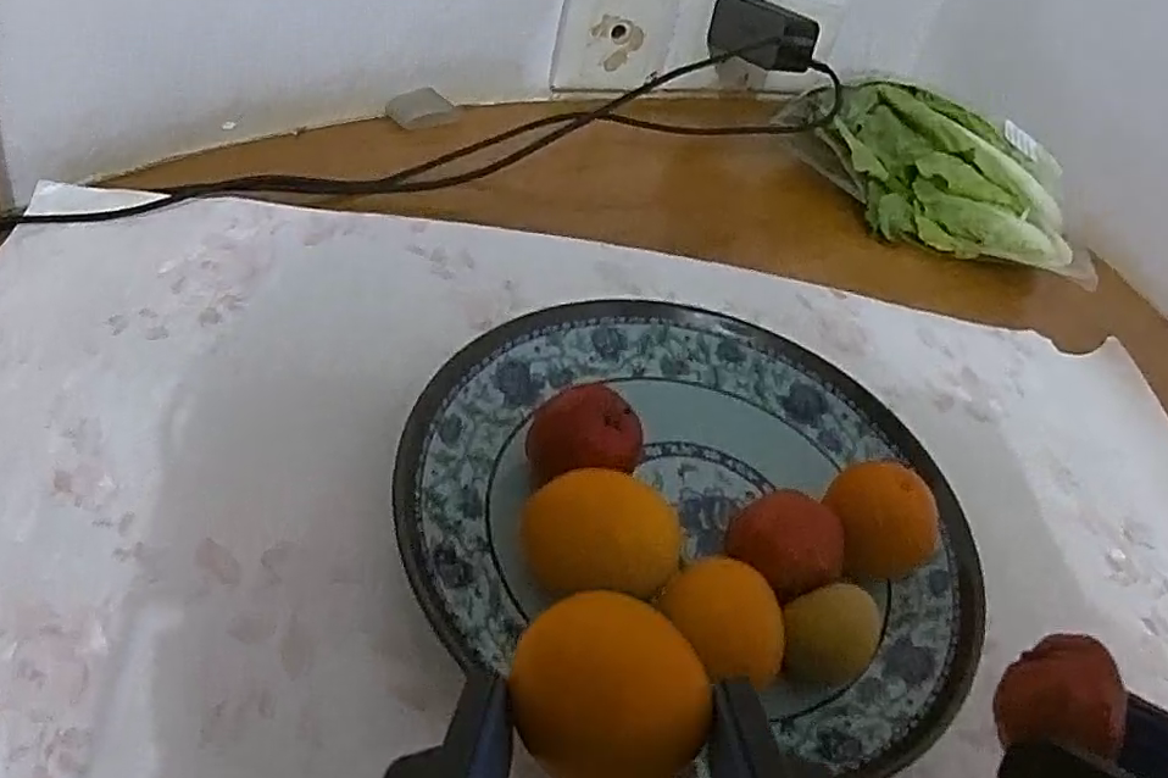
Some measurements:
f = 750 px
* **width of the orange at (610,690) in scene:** 0.033m
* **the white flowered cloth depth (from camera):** 0.159m
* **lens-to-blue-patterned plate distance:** 0.254m
